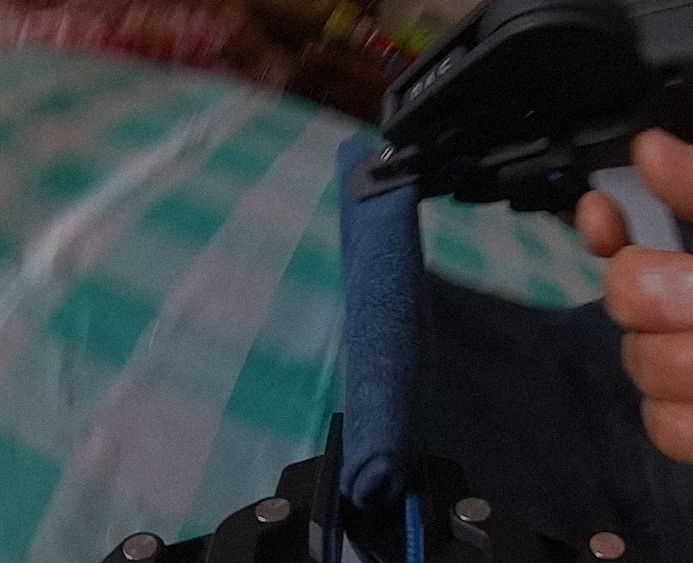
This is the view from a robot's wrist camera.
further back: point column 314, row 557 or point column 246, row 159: point column 246, row 159
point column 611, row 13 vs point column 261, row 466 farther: point column 261, row 466
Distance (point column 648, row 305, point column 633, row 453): 26.3 centimeters
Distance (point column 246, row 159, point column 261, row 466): 30.6 centimeters
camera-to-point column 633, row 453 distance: 26.1 centimeters
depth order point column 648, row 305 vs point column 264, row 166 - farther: point column 264, row 166
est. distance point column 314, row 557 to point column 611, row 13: 12.7 centimeters
